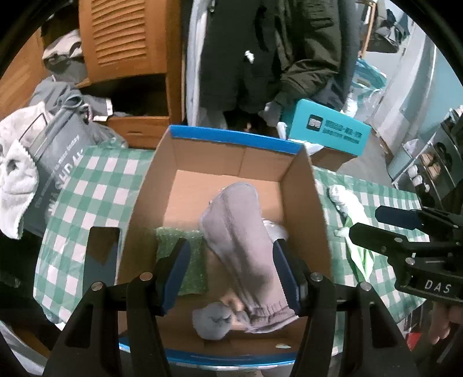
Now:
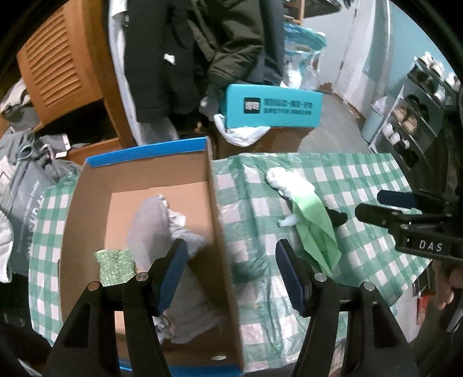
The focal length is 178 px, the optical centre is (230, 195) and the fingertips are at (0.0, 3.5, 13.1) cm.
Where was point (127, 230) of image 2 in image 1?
[199, 212]
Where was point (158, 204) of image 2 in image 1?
[252, 193]
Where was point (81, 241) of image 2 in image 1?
[146, 212]
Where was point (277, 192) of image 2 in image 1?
[334, 206]
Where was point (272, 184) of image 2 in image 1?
[333, 198]
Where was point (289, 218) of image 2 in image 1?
[343, 230]
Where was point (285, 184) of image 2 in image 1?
[344, 201]
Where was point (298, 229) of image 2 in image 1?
[347, 241]
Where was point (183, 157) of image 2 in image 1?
[271, 155]
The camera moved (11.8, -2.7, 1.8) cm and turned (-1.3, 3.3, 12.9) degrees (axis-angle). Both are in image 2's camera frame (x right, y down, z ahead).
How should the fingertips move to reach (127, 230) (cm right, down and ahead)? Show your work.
Same point in image 1: (199, 212)
Lens distortion: too large to triangulate
Depth ≈ 28.5 cm
Right of the camera ≈ -19.2 cm
Down from the camera ≈ 6.6 cm
Offset = (right, down, depth) - fingertips = (-19.2, 6.6, 28.5) - (0.0, 3.5, 13.1) = (-19.2, 3.1, 15.4) cm
Between the fingers? no
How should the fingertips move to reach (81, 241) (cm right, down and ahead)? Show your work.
Same point in image 1: (146, 212)
Lens distortion: too large to triangulate
Depth ≈ 20.0 cm
Right of the camera ≈ -23.5 cm
Down from the camera ≈ 7.3 cm
Offset = (right, down, depth) - fingertips = (-23.5, 7.3, 20.0) - (0.0, 3.5, 13.1) = (-23.5, 3.8, 6.9) cm
Between the fingers? no
